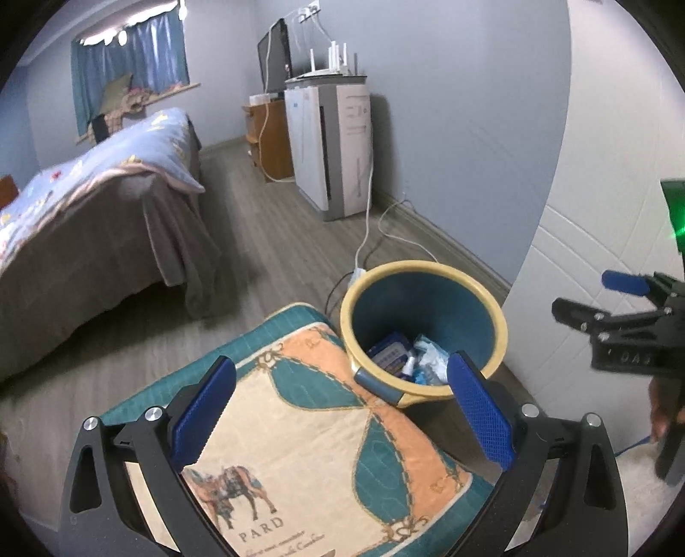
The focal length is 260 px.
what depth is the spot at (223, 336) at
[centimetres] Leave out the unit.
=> 68.5
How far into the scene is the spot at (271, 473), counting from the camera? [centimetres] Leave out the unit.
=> 24.9
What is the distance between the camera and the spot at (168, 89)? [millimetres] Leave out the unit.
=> 1843
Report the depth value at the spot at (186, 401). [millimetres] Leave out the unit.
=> 72
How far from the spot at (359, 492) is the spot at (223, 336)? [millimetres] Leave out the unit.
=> 588
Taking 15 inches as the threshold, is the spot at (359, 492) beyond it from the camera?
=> No
